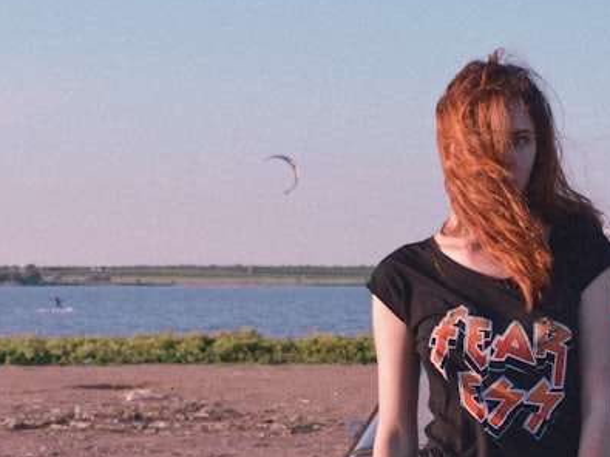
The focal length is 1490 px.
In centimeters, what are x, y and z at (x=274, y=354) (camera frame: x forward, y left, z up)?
(3363, 69, -283)

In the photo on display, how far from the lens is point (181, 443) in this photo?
16.3m

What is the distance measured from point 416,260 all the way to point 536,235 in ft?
0.85

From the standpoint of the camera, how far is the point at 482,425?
289 cm

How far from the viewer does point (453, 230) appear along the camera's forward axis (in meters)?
3.05

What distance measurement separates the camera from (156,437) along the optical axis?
16992mm

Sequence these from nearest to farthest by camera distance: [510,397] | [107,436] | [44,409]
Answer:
[510,397]
[107,436]
[44,409]

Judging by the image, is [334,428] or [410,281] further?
[334,428]

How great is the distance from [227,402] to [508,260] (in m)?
18.7

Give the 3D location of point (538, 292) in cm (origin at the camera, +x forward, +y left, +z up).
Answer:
(292, -46, -13)

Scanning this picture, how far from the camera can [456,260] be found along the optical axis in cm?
300

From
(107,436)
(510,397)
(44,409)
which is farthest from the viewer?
(44,409)

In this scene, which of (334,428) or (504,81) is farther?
(334,428)

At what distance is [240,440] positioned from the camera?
54.3ft

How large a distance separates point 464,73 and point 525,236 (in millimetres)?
366

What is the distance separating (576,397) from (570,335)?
0.13m

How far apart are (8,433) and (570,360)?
15270 millimetres

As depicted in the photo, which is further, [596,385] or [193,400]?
[193,400]

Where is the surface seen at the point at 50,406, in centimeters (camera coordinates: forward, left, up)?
(2076, 349, -246)

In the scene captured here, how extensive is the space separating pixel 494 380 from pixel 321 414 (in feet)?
55.2

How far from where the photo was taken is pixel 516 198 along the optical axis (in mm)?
2934

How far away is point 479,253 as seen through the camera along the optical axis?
300 centimetres

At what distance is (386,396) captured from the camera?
3030 millimetres
